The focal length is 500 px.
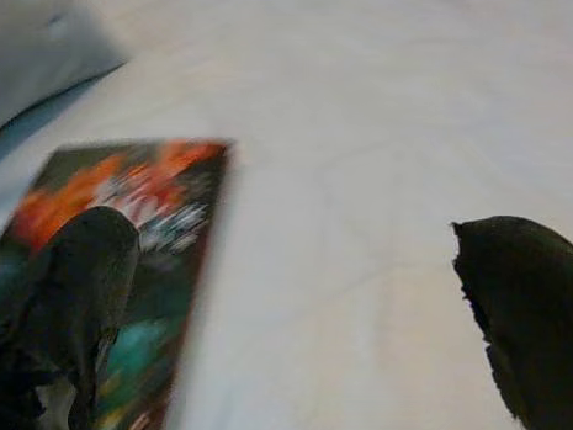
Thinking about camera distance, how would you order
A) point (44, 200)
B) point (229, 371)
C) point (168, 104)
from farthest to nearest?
point (168, 104) → point (44, 200) → point (229, 371)

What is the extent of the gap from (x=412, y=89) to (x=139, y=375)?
32.3 centimetres

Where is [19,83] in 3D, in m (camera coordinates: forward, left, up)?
(0.374, 0.207, 0.102)

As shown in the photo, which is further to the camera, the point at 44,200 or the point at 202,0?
the point at 202,0

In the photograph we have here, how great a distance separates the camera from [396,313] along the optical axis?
0.946ft

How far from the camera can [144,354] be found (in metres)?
0.252

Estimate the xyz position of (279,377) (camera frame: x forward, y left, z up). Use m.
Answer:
(0.267, 0.004, -0.085)

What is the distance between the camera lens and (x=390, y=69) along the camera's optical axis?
1.509ft

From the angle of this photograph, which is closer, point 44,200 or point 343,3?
point 44,200

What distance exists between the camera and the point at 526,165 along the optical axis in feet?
1.199

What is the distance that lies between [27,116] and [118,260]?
1.314 ft

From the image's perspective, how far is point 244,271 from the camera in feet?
1.020

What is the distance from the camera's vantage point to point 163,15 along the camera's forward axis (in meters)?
0.556

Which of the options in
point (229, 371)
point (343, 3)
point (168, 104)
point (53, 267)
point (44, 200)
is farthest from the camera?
point (343, 3)

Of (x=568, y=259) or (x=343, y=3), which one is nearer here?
(x=568, y=259)

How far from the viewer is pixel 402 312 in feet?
0.948

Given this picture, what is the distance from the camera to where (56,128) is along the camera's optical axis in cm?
41.7

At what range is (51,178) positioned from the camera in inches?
13.77

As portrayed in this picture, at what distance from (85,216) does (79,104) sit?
0.395 metres

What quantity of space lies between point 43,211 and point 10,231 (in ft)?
0.077

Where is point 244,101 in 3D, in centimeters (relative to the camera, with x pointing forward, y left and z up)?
(43.3, 3.7, 9.9)

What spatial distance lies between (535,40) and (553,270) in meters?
0.486

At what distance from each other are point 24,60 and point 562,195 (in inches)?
15.87
